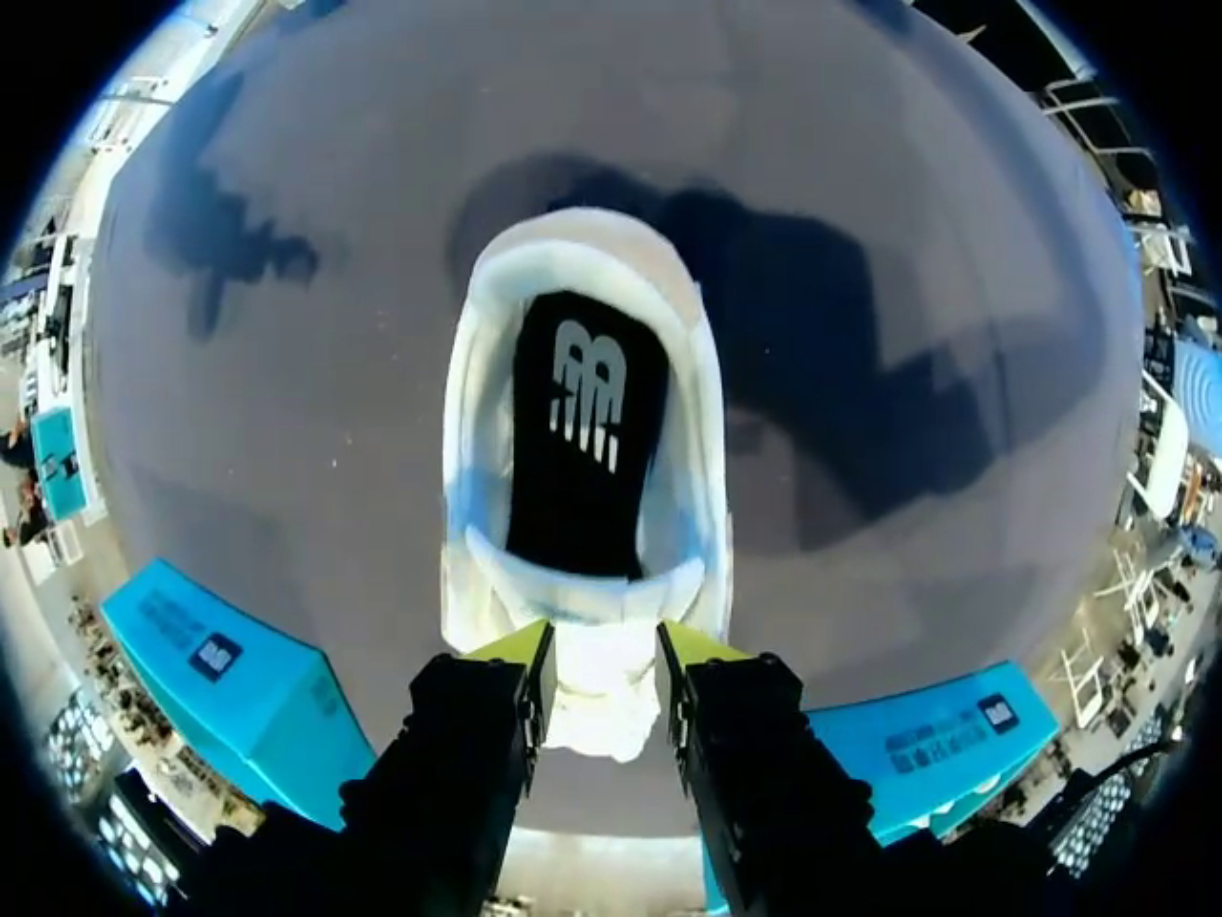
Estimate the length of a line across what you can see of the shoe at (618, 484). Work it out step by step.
Physical size ≈ 8.8 cm
Endpoints: (443, 484), (724, 484)
Size in pixels = 724 - 443 = 281 px
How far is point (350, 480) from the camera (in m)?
0.215
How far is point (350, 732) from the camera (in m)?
0.297
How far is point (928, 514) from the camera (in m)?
0.209
